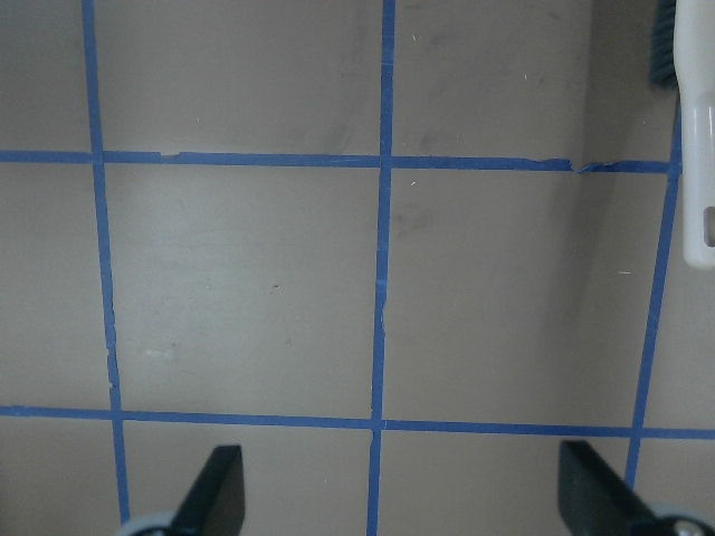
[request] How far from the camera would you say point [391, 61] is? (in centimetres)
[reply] Approximately 41 centimetres.
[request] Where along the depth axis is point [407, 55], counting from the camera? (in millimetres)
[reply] Approximately 413 millimetres.
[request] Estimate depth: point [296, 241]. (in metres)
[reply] Approximately 0.45 metres.
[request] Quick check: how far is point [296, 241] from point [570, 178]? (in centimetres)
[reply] Approximately 24 centimetres.
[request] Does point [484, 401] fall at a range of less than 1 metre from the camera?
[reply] Yep.
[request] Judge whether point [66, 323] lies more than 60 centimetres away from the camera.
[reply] Nope.
